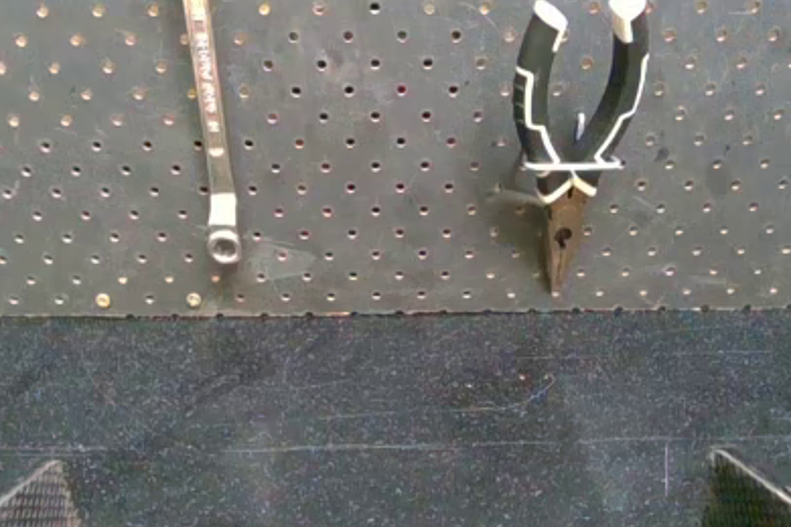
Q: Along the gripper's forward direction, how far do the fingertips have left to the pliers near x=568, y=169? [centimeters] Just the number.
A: 22.9
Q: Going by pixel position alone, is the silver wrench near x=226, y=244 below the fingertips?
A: No.
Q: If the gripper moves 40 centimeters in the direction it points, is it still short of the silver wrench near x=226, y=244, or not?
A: No.
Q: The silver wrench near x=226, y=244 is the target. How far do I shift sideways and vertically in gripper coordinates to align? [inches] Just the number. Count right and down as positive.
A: (-3.8, 3.3)
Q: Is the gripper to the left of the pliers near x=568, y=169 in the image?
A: Yes.
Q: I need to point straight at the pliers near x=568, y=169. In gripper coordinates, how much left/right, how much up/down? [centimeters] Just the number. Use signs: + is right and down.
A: (7.8, 2.8)
